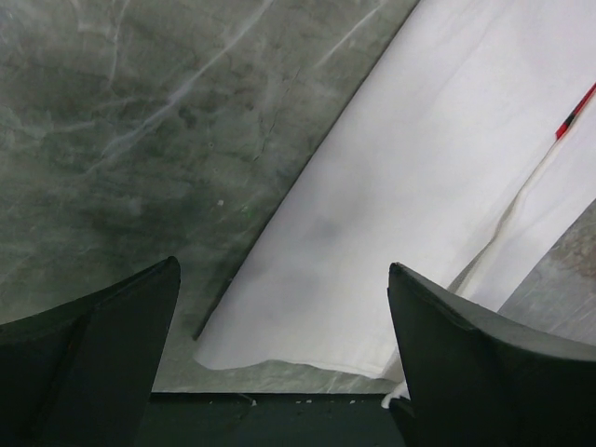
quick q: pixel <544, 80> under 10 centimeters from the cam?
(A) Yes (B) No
B
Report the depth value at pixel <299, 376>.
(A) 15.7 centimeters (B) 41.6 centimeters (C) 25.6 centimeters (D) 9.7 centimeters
C
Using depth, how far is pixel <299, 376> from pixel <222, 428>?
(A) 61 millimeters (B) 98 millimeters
A
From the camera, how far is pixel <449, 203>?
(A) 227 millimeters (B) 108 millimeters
A
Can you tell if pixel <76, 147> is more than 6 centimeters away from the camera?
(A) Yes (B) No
A
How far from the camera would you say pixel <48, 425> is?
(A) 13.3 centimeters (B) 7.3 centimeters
B
